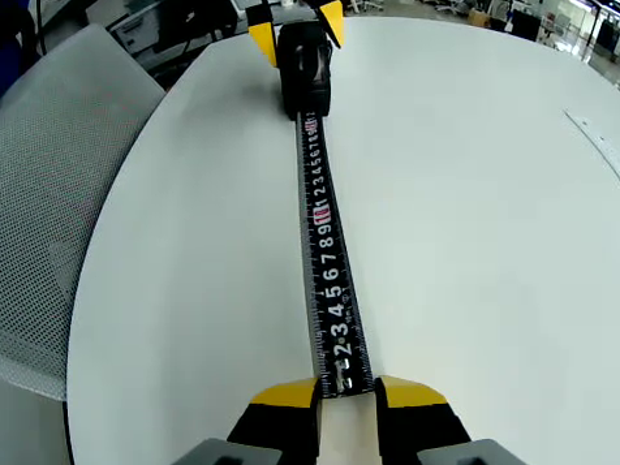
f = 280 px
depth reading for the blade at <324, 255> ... 14.7 centimeters
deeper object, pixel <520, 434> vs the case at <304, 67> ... the case at <304, 67>
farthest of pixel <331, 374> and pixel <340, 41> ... pixel <340, 41>
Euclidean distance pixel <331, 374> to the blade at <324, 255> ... 6.2 centimeters
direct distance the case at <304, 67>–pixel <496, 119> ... 20.1 centimeters
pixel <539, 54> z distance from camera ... 39.0 centimeters
